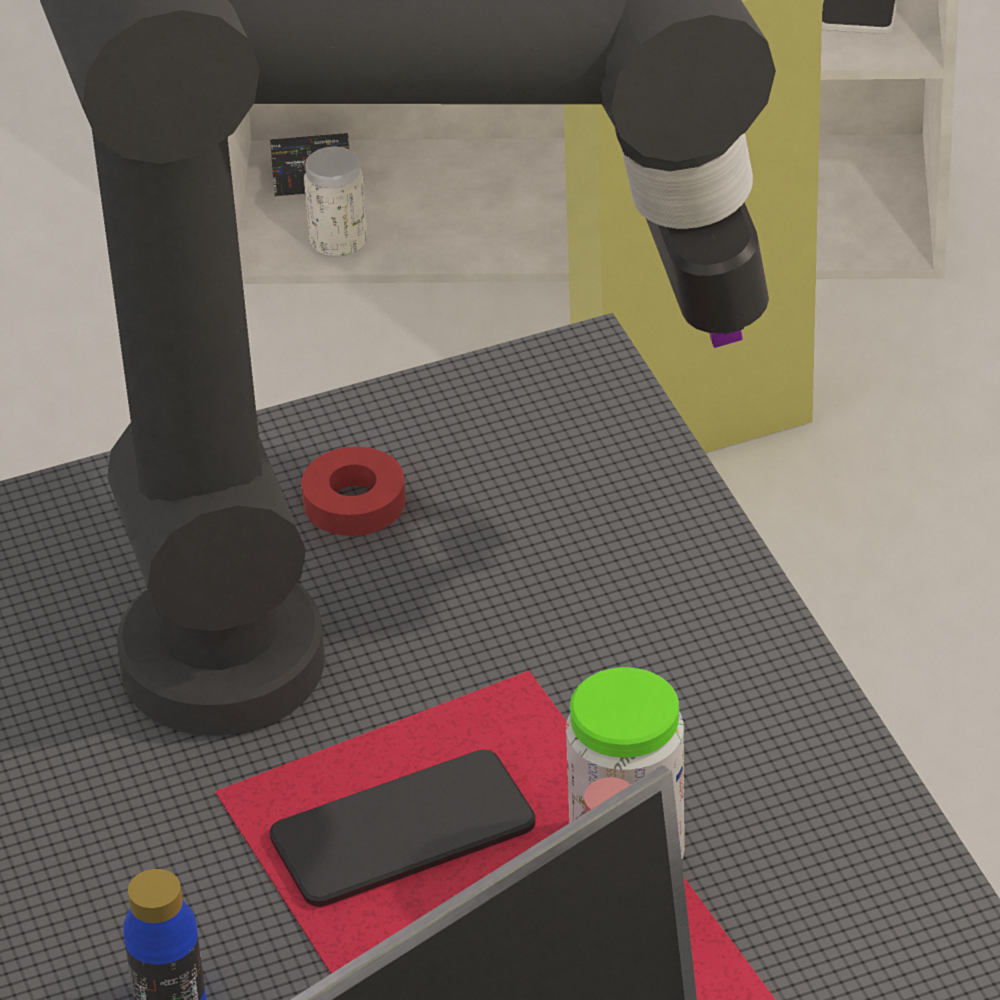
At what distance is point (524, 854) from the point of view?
6.624 feet

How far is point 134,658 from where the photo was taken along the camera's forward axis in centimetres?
241.9

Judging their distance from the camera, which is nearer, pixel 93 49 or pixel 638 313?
pixel 93 49

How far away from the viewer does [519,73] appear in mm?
2171

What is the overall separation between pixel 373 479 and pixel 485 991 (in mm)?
609

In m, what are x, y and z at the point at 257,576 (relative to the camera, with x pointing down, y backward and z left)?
(0.047, -2.345, 0.149)

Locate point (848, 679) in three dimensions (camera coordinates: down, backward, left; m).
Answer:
(0.114, -2.432, -0.221)

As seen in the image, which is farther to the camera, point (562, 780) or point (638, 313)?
point (638, 313)

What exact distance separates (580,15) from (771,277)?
5.274ft

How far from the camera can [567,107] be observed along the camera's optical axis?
11.937 feet

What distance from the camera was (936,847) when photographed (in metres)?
2.321

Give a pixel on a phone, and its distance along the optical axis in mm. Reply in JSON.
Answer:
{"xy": [401, 827], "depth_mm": 2336}

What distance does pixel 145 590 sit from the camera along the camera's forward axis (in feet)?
8.098

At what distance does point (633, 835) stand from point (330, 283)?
2.113 metres

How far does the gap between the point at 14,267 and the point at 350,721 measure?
183.5 centimetres

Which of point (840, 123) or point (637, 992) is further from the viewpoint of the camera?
point (840, 123)

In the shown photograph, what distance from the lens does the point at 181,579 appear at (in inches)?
91.62

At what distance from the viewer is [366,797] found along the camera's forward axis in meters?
2.356
